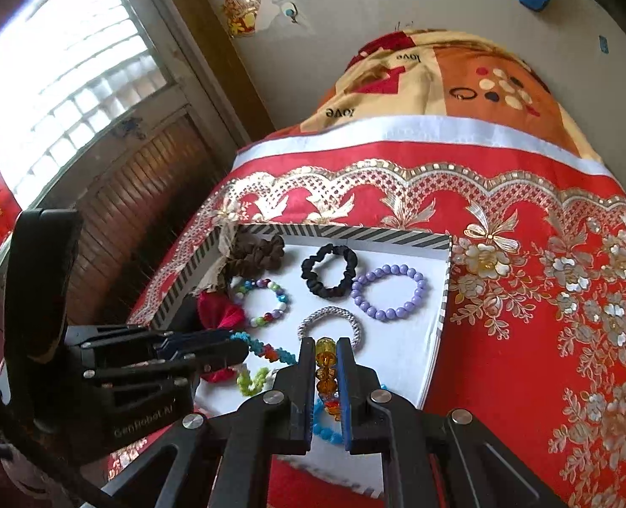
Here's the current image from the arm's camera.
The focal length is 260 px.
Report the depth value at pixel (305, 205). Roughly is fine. approximately 373 millimeters
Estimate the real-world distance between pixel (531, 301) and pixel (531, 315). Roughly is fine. approximately 15 millimeters
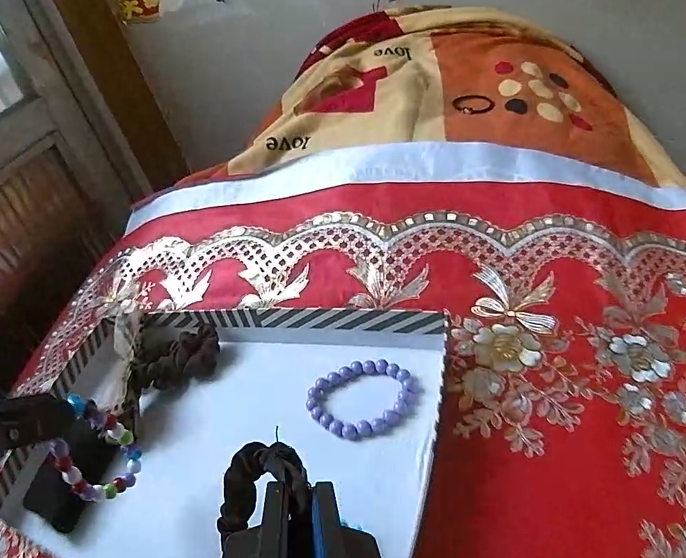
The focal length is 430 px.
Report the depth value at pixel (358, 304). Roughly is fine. approximately 363 millimeters
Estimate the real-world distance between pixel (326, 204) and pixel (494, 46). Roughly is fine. approximately 367 millimeters
